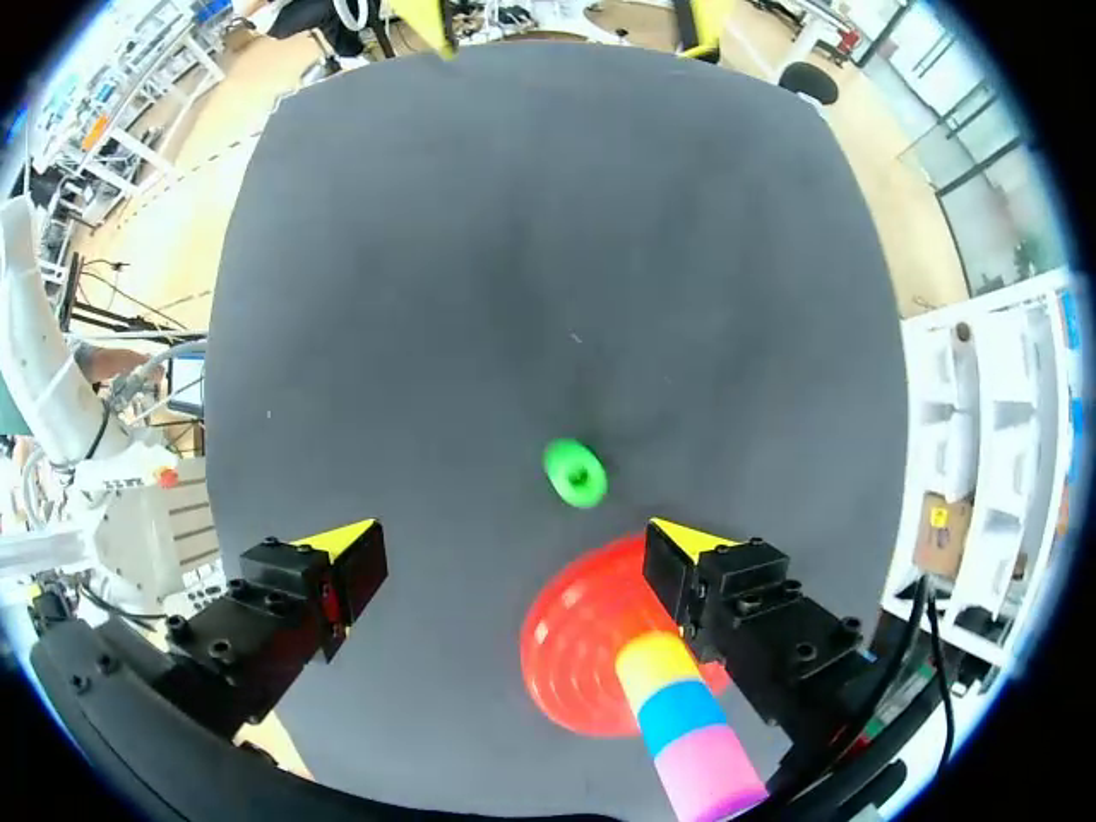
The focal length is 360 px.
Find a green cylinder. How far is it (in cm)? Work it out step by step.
Pixel: (576, 475)
Endpoints: (553, 487), (597, 458)
Size in the image = sqrt((597 - 553)**2 + (487 - 458)**2) = 53 px
Actual size ~ 2.4 cm
Depth = focal length * actual size / size in the image = 360 * 2.4 / 53 = 16.3 cm
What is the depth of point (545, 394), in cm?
21.1
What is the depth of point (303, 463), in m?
0.215
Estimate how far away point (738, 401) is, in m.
0.205
